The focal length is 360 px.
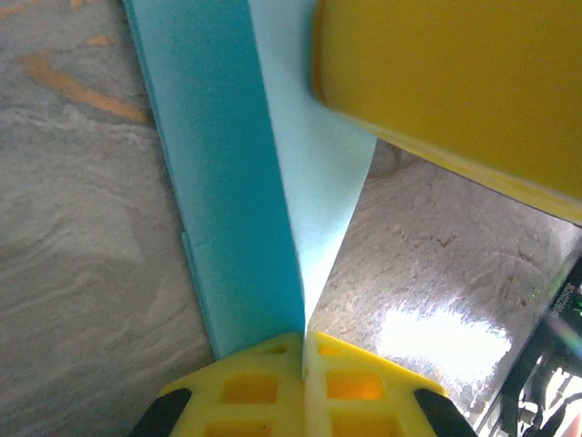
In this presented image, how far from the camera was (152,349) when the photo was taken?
0.068m

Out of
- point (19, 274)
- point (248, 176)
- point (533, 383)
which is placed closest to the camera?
point (19, 274)

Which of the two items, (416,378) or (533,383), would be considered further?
(533,383)

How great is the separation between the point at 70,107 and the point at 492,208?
166mm

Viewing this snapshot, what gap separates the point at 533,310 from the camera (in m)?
0.250

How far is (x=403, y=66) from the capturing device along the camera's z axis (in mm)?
42

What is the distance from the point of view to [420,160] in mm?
114

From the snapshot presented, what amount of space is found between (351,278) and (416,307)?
4.5 cm

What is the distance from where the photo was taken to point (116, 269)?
0.061 m

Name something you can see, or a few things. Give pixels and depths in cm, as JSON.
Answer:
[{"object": "paper", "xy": [237, 182], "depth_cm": 7.2}]

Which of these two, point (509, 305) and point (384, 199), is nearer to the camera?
point (384, 199)

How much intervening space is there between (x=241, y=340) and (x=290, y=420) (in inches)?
1.12

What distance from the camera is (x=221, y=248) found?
0.073m

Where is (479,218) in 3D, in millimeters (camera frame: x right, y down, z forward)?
(80, 0, 154)

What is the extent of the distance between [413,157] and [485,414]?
0.206 m

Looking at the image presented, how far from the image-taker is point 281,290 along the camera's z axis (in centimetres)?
8.5

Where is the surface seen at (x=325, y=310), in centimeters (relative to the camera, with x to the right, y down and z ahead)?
(0.8, 2.6, 9.9)

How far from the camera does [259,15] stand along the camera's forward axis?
0.211 ft
